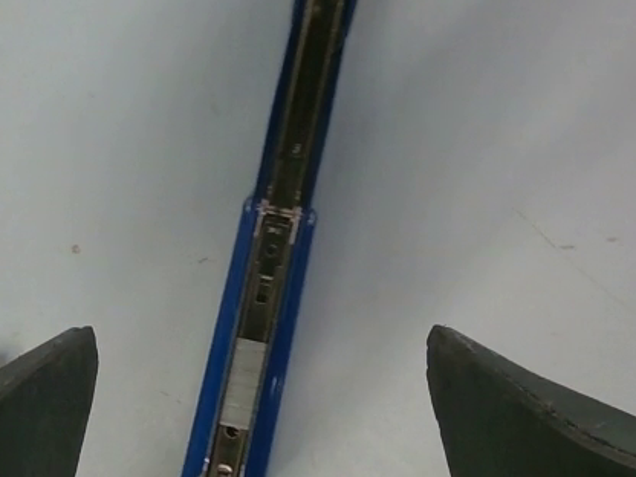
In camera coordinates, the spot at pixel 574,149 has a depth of 27 centimetres.
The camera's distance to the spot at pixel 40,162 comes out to 26 centimetres.
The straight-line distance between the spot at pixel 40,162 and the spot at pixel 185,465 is 15 centimetres.
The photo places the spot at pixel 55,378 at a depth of 11 centimetres.
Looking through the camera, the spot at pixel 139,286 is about 26 centimetres away.
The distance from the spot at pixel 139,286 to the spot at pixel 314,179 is 9 centimetres.
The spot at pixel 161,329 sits 26 centimetres from the camera.
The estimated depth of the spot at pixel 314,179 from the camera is 24 centimetres.
